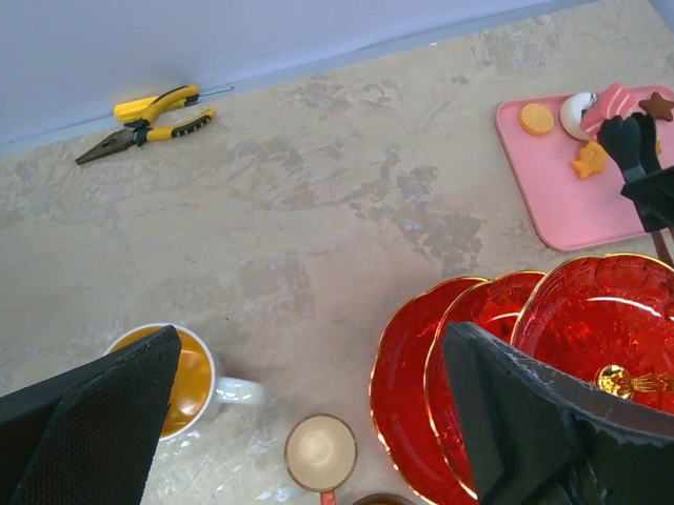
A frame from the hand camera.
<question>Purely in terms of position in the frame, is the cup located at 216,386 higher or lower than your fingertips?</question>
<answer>lower</answer>
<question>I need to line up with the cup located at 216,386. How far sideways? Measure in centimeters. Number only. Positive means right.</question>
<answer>-8.9</answer>
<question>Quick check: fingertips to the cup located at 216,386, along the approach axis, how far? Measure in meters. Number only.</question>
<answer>0.078</answer>
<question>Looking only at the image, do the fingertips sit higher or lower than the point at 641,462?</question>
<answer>higher</answer>
